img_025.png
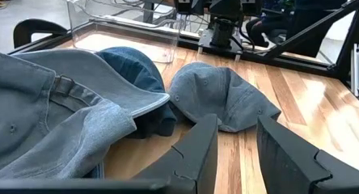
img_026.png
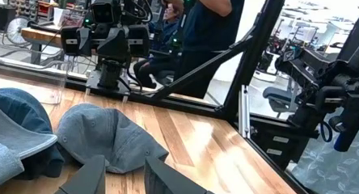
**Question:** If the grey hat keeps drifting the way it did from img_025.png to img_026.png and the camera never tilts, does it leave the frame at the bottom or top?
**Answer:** bottom

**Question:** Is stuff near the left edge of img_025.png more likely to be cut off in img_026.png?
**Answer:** yes

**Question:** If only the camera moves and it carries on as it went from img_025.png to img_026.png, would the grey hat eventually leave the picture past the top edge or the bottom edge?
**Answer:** the bottom edge

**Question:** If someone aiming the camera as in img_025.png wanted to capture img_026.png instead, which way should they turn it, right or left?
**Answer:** right

